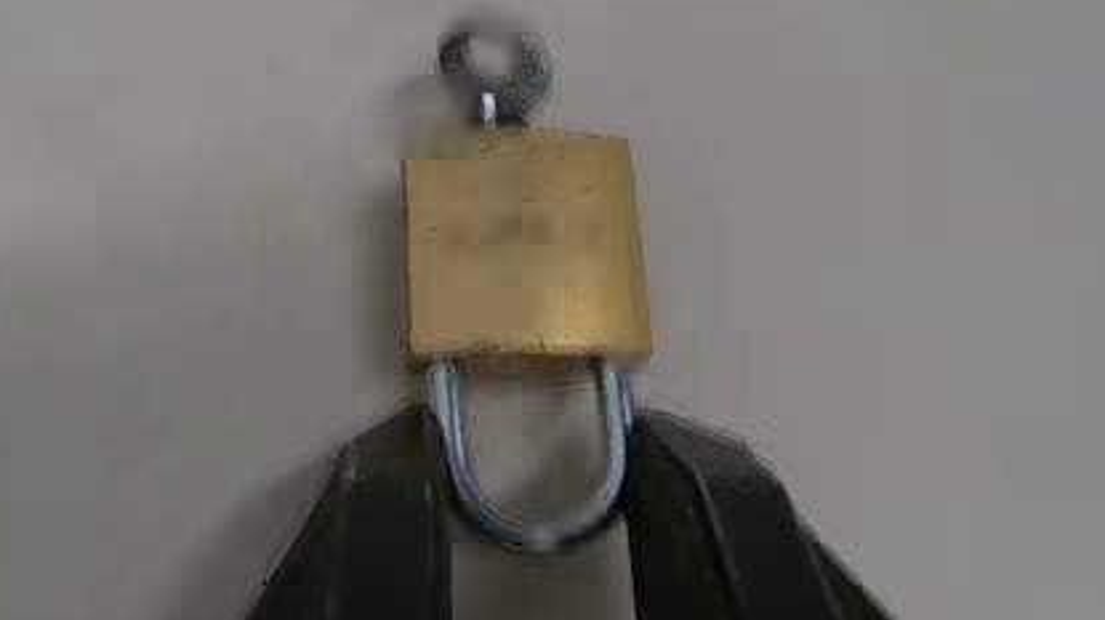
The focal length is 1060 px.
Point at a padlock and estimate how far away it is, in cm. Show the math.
Pixel: (523, 214)
Edges: (409, 289), (643, 281)
Apparent size = sqrt((643 - 409)^2 + (289 - 281)^2) = 234 px
True size: about 2.3 cm
Depth = focal length * true size / apparent size = 1060 * 2.3 / 234 = 10.4 cm
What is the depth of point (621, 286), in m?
0.100
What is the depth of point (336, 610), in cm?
7.0
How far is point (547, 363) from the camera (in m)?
0.099
